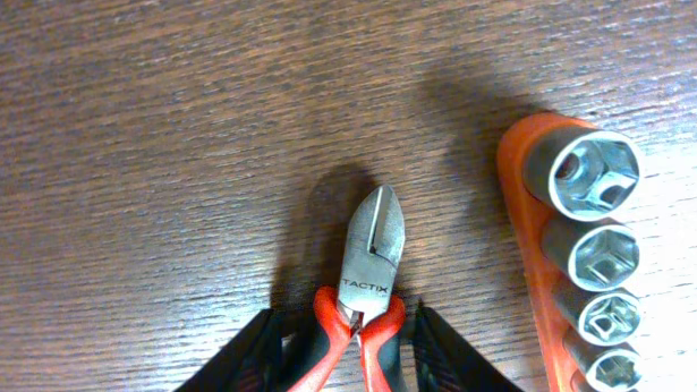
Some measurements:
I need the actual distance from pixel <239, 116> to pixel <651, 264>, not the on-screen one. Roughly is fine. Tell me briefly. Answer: Straight line: 11 cm.
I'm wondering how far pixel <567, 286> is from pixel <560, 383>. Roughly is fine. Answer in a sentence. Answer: The distance is about 3 cm.
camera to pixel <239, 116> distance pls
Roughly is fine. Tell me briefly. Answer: About 8 cm from the camera.
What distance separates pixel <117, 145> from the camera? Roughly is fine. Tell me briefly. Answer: About 9 cm from the camera.
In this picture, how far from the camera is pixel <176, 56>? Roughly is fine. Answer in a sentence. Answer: Its depth is about 8 cm.
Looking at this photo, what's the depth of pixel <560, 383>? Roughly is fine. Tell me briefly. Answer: Roughly 9 cm from the viewpoint.
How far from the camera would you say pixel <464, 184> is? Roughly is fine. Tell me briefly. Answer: Around 9 cm.
